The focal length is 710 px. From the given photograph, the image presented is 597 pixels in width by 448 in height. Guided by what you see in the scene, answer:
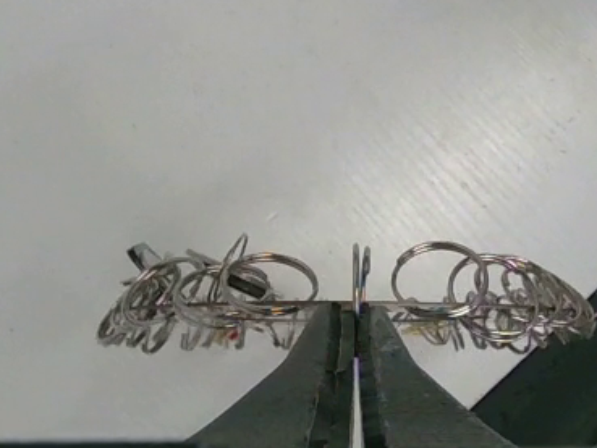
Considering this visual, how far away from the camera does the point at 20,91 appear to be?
415 millimetres

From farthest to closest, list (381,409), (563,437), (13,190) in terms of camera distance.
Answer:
(13,190)
(563,437)
(381,409)

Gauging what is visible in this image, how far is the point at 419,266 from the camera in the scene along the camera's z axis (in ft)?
1.270

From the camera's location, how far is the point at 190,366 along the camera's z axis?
393 millimetres

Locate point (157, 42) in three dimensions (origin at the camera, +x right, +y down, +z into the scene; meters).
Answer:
(-0.080, -0.104, 0.413)

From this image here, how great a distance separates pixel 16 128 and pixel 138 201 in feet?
0.265

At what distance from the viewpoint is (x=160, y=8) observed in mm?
415

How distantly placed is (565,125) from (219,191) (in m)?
0.203

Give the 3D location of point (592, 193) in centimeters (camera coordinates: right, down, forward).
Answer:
(17.0, -1.8, 39.1)

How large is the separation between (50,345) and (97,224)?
71mm

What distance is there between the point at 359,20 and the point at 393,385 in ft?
1.124

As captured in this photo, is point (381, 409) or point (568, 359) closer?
point (381, 409)

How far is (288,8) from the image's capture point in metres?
0.410

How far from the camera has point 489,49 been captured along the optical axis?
402mm

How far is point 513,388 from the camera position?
38.2 centimetres

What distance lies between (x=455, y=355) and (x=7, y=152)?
27.6cm

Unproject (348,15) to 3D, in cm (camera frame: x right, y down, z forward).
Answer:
(3.0, -12.1, 40.8)

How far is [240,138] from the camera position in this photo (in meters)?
0.405

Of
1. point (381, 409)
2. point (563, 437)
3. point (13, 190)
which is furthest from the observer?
point (13, 190)

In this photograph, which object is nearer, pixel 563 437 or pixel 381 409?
pixel 381 409

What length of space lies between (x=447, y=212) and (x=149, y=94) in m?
0.182

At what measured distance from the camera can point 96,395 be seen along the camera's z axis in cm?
39.5
